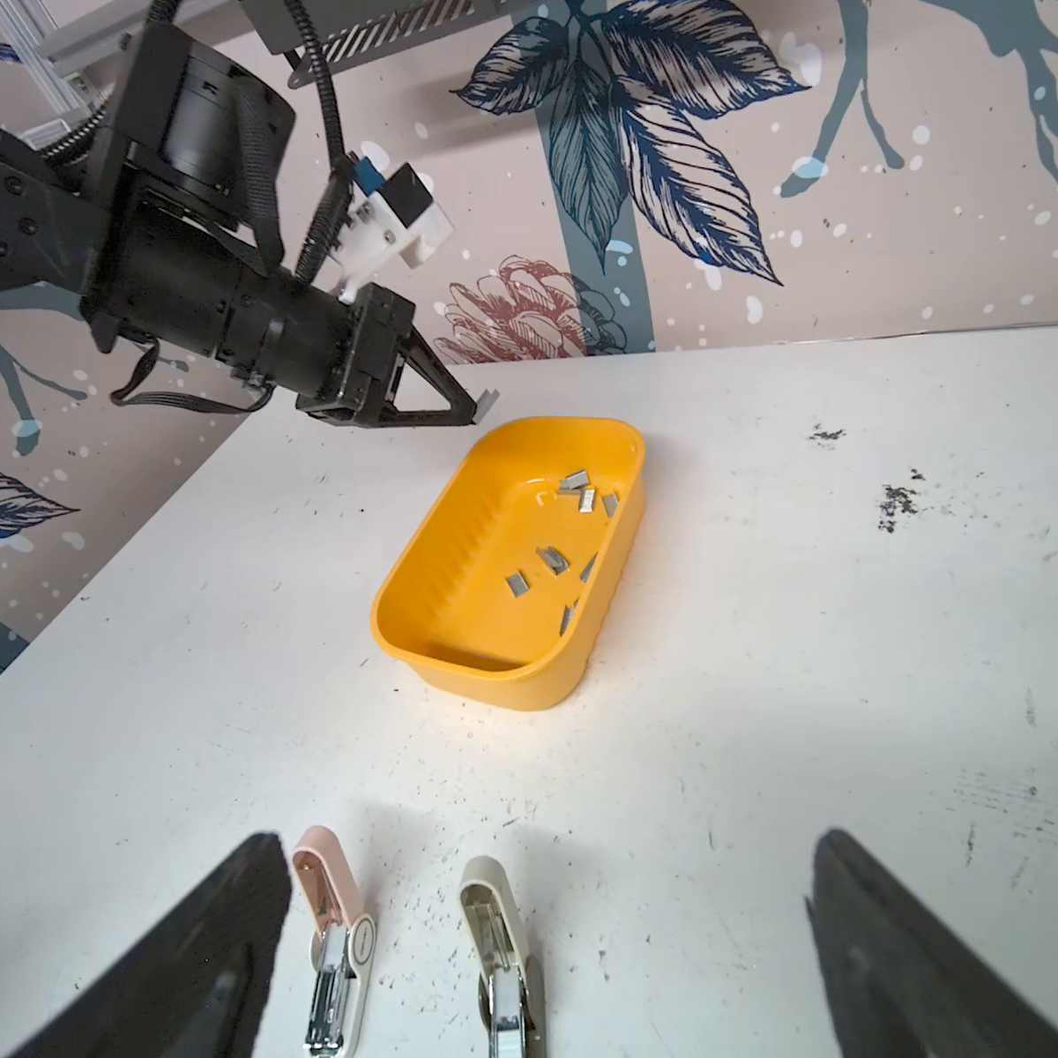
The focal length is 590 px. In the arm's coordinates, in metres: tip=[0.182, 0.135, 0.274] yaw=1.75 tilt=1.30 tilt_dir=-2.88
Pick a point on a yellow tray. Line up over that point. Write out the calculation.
Yellow tray: pixel (483, 641)
Going straight down, the gripper lands: below the image
Gap right in the image ≈ -0.126 m
Gap up in the image ≈ 0.248 m
Image right, in the arm's axes = (cos(yaw), sin(yaw)) = (cos(1.75), sin(1.75)) = (-0.178, 0.984)
Image up, in the arm's axes = (-sin(yaw), cos(yaw)) = (-0.984, -0.178)
Move = gap right * image right + gap up * image up = -0.126 * (-0.178, 0.984) + 0.248 * (-0.984, -0.178) = (-0.222, -0.168) m
Target = tip + move = (0.182, 0.135) + (-0.222, -0.168) = (-0.040, -0.033) m
Length of the move = sqrt((-0.222)^2 + (-0.168)^2) = 0.278 m
Lined up before the move (within 0.02 m)? 0.278 >= 0.02, so no
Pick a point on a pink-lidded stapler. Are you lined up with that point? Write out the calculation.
Pink-lidded stapler: pixel (342, 945)
Going straight down, the gripper lands: below the image
Gap right in the image ≈ -0.189 m
Gap up in the image ≈ 0.058 m
Image right, in the arm's axes = (cos(yaw), sin(yaw)) = (cos(1.75), sin(1.75)) = (-0.178, 0.984)
Image up, in the arm's axes = (-sin(yaw), cos(yaw)) = (-0.984, -0.178)
Move = gap right * image right + gap up * image up = -0.189 * (-0.178, 0.984) + 0.058 * (-0.984, -0.178) = (-0.023, -0.196) m
Target = tip + move = (0.182, 0.135) + (-0.023, -0.196) = (0.159, -0.061) m
Length of the move = sqrt((-0.023)^2 + (-0.196)^2) = 0.197 m
Lined up (within 0.02 m)? 0.197 >= 0.02, so no
